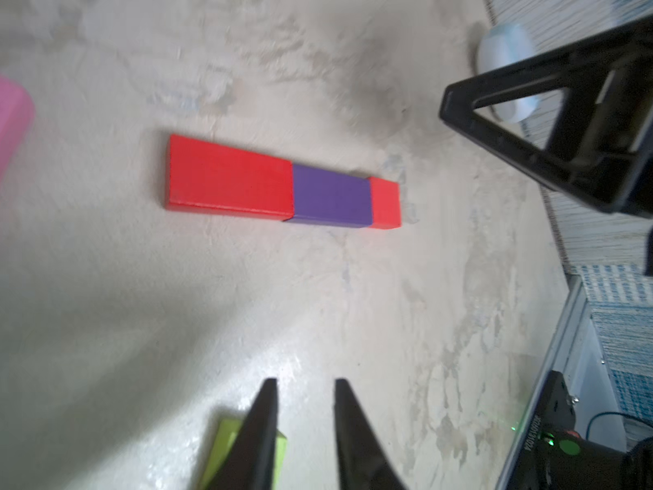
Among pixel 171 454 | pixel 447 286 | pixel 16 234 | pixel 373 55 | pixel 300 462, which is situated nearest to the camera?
pixel 16 234

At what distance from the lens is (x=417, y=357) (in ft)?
0.71

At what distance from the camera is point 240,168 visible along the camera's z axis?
0.403ft

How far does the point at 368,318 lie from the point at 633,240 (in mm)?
500

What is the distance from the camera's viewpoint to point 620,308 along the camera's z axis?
1.589 feet

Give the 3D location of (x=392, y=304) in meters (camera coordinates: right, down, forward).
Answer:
(0.047, 0.040, 0.204)

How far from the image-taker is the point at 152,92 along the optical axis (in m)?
0.12

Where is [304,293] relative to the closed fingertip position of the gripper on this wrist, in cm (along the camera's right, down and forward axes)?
(-0.7, -2.2, 6.1)

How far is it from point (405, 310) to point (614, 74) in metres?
0.16

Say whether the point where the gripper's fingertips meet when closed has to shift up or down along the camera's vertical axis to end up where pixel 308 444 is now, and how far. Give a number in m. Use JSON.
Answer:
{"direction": "down", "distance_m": 0.052}

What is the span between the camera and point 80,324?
3.75 inches

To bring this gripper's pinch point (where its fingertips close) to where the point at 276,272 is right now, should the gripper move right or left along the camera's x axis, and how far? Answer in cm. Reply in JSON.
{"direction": "left", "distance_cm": 2.1}

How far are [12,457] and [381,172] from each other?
222mm

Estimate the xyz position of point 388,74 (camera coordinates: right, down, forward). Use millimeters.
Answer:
(51, -132, 226)

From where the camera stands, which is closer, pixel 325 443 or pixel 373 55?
pixel 325 443

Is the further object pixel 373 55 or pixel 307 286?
pixel 373 55

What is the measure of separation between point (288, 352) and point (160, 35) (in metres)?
0.16

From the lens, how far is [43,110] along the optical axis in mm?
93

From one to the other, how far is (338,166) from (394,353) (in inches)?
5.08

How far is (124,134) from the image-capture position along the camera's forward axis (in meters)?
0.11

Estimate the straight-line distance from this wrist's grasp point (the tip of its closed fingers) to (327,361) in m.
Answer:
0.07

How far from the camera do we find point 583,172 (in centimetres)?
12.0

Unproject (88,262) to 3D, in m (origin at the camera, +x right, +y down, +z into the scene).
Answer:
(-0.090, 0.006, 0.098)

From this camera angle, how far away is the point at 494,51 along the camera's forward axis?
1.076 feet

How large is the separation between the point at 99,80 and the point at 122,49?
0.058 feet

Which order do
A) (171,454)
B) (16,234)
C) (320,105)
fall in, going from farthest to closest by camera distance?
(320,105)
(171,454)
(16,234)

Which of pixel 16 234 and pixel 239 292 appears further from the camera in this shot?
pixel 239 292
